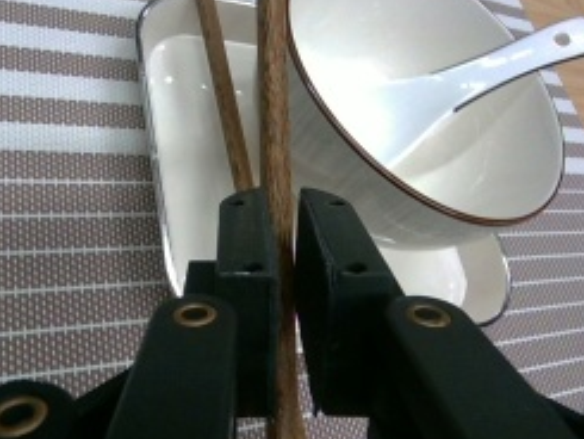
Question: Work out how far the spot at (532, 223) is from the camera's viewpoint. (in cm)
Answer: 28.5 centimeters

Question: Is it the spot at (446, 256) or the spot at (156, 170) that's farther from the camera?
Answer: The spot at (446, 256)

Question: how much further is the spot at (423, 17) than the spot at (361, 397) from the cam
(in cm)
Answer: 13.6 centimeters

Question: How far away from the viewer does the spot at (151, 227) sit? (in cm)
Answer: 17.9 centimeters

Question: I'd like the distance from the camera to the spot at (525, 110). (in cm)
Answer: 21.3 centimeters

Question: What's the straight distance from the spot at (525, 110) over to the spot at (156, 170)? (in cm)
Answer: 14.5 centimeters

Question: Could you work out the distance between the spot at (532, 223) and the spot at (151, 227)? (in cm)
Answer: 20.4 centimeters

